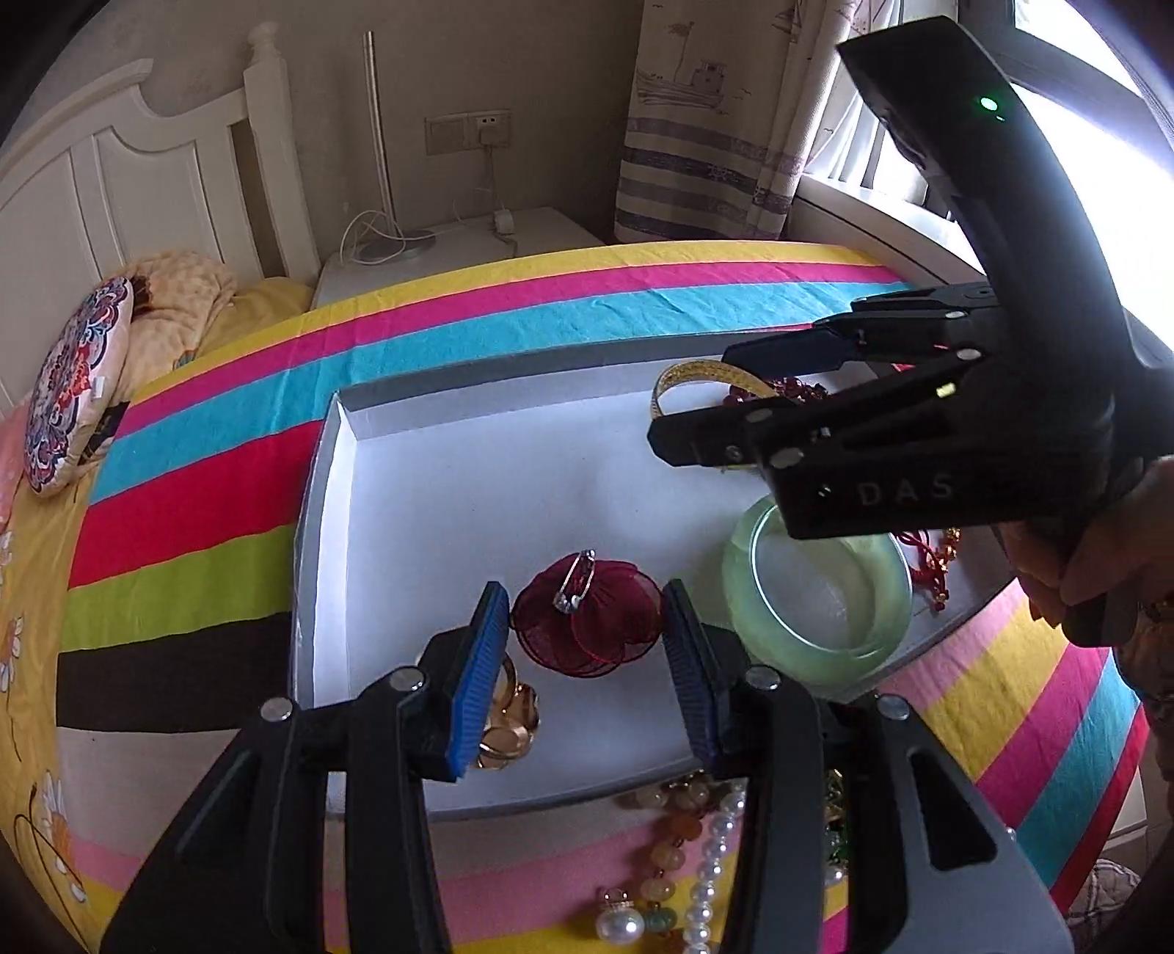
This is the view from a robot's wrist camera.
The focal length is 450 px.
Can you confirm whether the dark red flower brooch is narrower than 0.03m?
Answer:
no
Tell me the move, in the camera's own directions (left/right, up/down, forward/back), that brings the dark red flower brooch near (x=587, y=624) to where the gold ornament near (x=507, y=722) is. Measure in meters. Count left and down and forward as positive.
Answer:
+0.022, +0.029, -0.001
